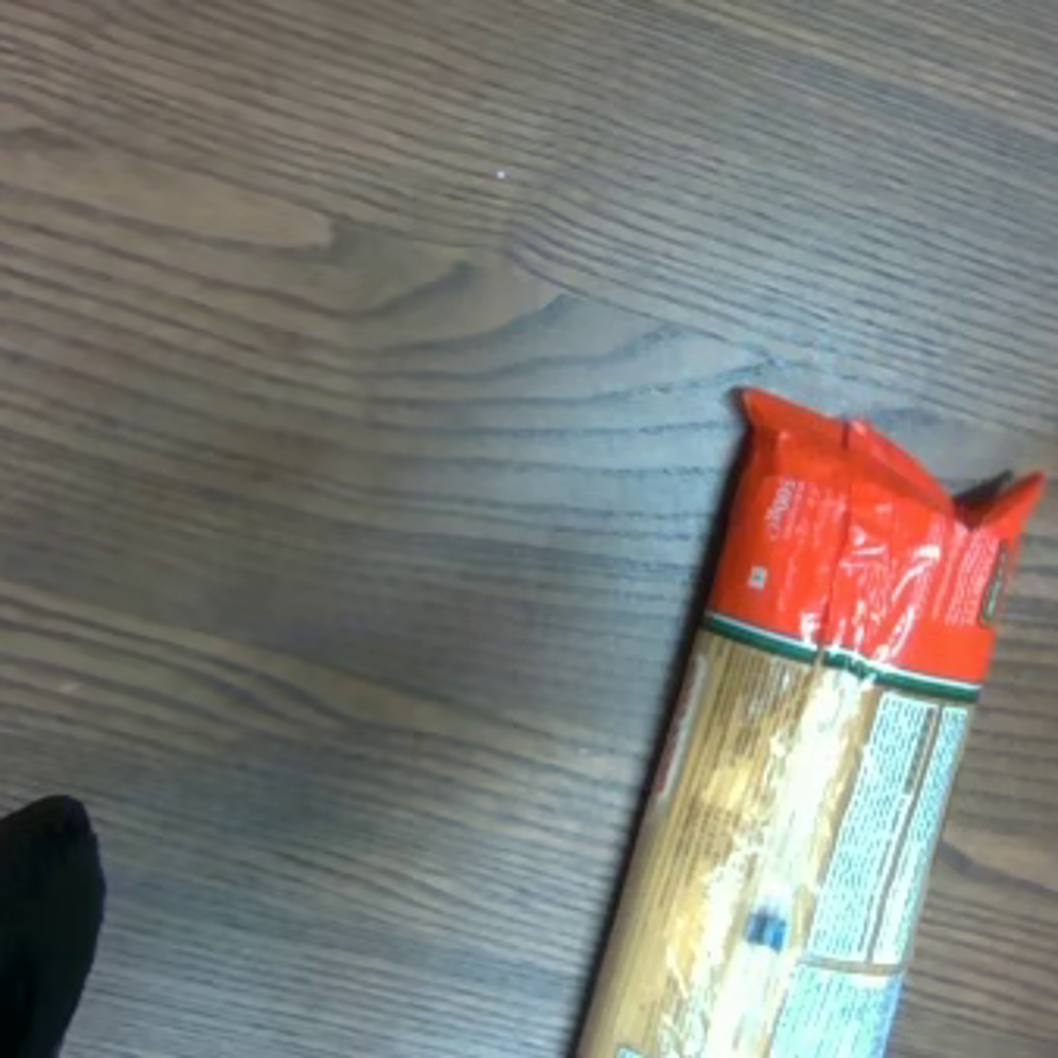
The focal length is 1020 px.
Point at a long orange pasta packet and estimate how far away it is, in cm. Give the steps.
Position in the image: (846, 640)
Edge pixels: (674, 725), (947, 795)
Span in the image = √((947 − 674)² + (795 − 725)²) = 282 px
Real span ≈ 7.8 cm
Depth = focal length × real span / span in the image = 1020 × 7.8 / 282 = 28.2 cm
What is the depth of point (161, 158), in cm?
28.3
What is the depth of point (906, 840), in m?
0.277
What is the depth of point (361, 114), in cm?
29.0
